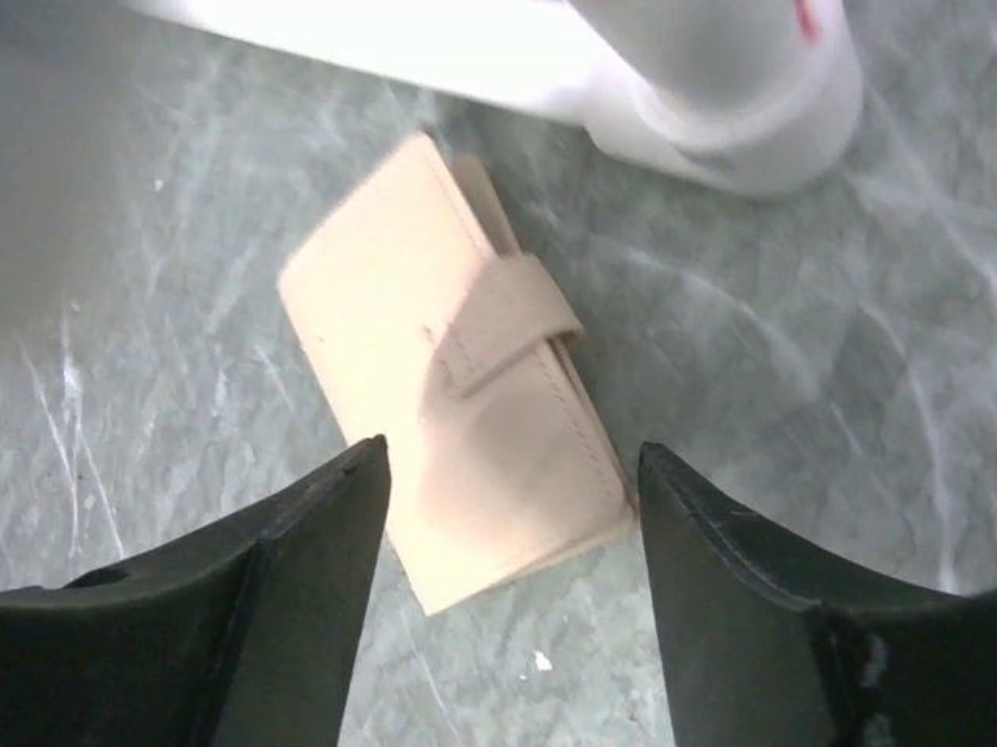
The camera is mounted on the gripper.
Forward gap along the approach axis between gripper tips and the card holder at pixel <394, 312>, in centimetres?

4.4

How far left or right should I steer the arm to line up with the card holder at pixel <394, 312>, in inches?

1.2 to the left

